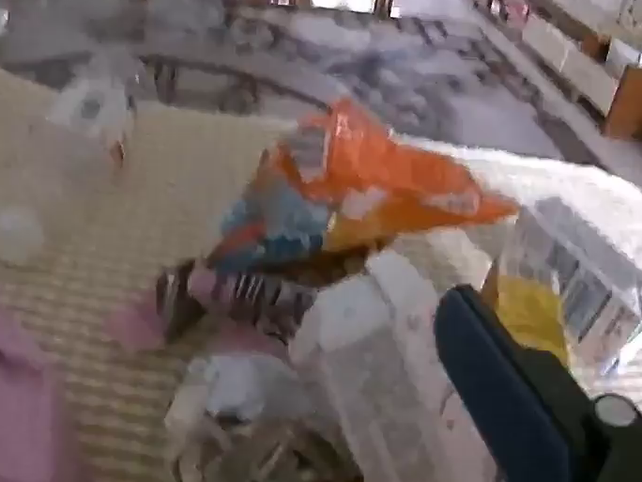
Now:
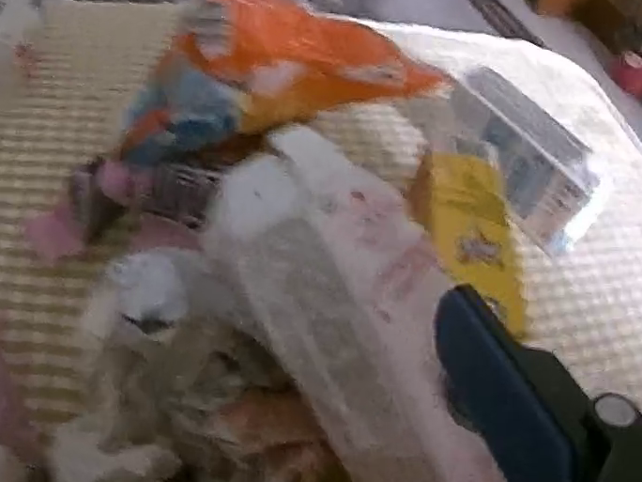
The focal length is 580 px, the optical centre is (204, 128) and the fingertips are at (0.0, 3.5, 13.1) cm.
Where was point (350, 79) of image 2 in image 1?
[429, 206]
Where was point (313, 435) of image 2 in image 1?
out of view
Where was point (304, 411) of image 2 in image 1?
out of view
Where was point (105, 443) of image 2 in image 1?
out of view
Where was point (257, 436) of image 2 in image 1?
out of view
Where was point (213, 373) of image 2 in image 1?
[287, 467]
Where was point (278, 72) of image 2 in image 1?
[366, 197]
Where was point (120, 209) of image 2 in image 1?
[202, 311]
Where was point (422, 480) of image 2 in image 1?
out of view
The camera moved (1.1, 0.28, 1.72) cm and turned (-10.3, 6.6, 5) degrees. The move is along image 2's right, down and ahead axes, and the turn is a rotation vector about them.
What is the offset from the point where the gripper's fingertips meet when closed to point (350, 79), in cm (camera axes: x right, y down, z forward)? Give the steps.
In image 1: (429, 206)
Lens distortion: too large to triangulate
Depth ~ 22.5 cm
Right of the camera ~ 5.8 cm
Down from the camera ~ -2.0 cm
From the fingertips = (right, down, depth) - fingertips = (5.8, -2.0, 22.5) - (0.0, 3.5, 13.1) = (5.8, -5.5, 9.4) cm
If I closed now, would that point be between the fingertips? no
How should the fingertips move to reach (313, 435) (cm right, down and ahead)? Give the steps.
In image 1: out of view, so can't triangulate
Depth ~ 13.1 cm
Right of the camera ~ 2.8 cm
Down from the camera ~ 7.8 cm
From the fingertips = (right, down, depth) - fingertips = (2.8, 7.8, 13.1) - (0.0, 3.5, 13.1) = (2.8, 4.3, 0.0) cm
If I closed now, would that point be between the fingertips? no
